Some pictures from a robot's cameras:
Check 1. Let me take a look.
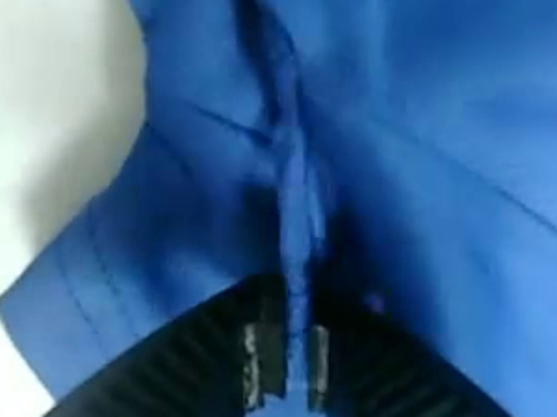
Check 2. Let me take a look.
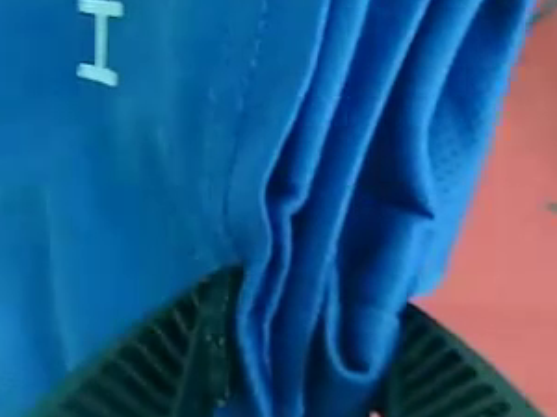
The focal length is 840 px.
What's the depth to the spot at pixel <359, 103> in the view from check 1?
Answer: 115 mm.
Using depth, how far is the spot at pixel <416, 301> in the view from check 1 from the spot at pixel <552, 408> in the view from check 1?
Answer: 34 mm.
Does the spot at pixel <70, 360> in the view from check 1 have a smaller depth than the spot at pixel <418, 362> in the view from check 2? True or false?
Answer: False.
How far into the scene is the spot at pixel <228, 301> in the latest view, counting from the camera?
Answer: 122 mm.
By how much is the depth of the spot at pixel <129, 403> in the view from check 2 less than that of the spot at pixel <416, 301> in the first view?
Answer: 25 mm.
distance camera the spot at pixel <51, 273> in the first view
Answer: 131 mm.
